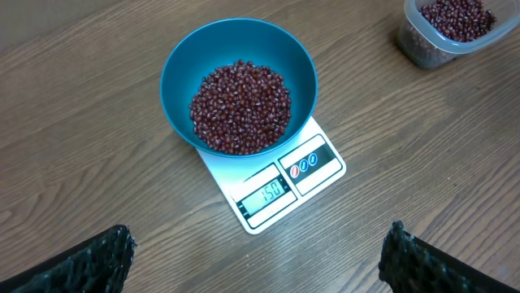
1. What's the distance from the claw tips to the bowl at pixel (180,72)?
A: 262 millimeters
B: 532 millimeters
A
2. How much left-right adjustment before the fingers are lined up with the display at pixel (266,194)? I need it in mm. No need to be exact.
right by 7 millimeters
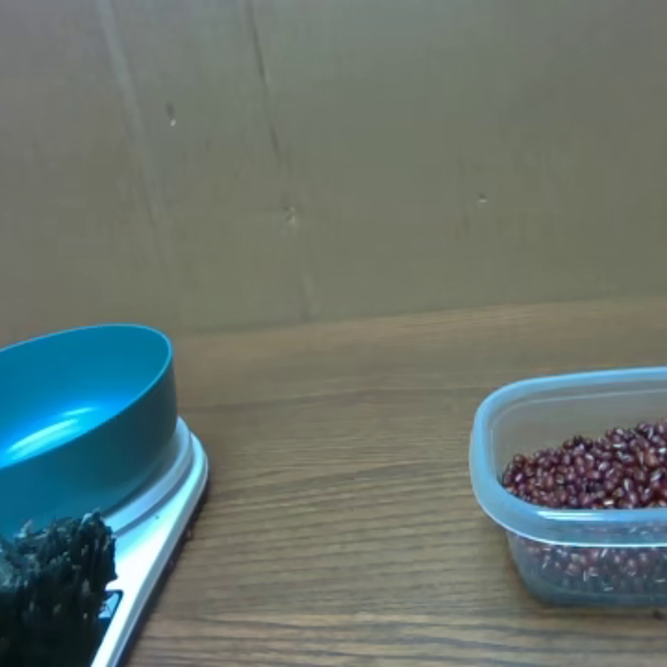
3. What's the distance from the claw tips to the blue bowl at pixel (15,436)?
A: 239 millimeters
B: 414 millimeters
B
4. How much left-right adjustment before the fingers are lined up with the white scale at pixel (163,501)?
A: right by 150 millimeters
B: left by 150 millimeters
B
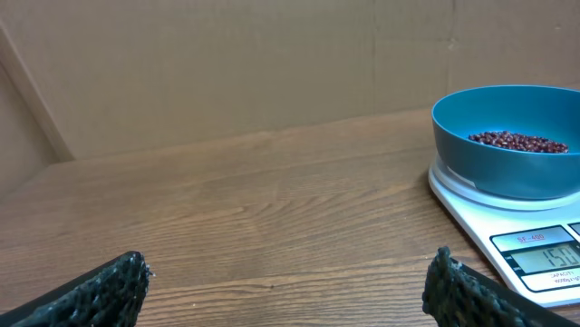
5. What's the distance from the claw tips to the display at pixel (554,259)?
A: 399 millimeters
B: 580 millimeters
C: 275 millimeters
C
